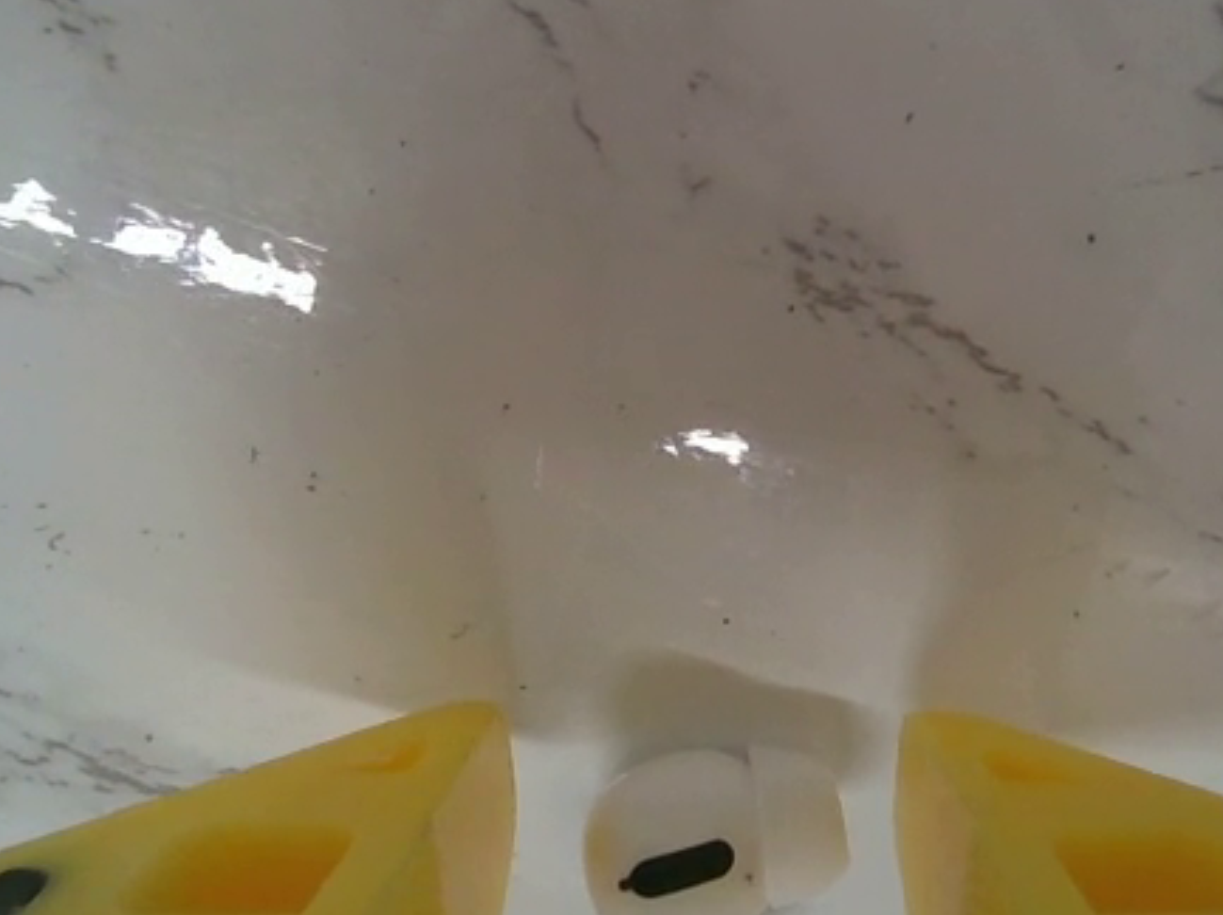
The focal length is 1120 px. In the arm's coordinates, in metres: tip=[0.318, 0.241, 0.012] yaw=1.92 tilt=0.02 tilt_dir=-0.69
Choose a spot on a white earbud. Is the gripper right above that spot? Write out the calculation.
White earbud: pixel (707, 857)
Where the gripper would land: (705, 753)
Gap right in the image ≈ 0.000 m
Gap up in the image ≈ -0.002 m
Image right, in the arm's axes = (cos(yaw), sin(yaw)) = (cos(1.92), sin(1.92)) = (-0.342, 0.940)
Image up, in the arm's axes = (-sin(yaw), cos(yaw)) = (-0.940, -0.342)
Move = gap right × image right + gap up × image up = 0.000 × (-0.342, 0.940) + (-0.002) × (-0.940, -0.342) = (0.002, 0.001) m
Target = tip + move = (0.318, 0.241) + (0.002, 0.001) = (0.320, 0.242) m
Distance to move = √(0.002² + 0.001²) = 0.002 m
Lined up (within 0.02 m)? 0.002 < 0.02, so yes
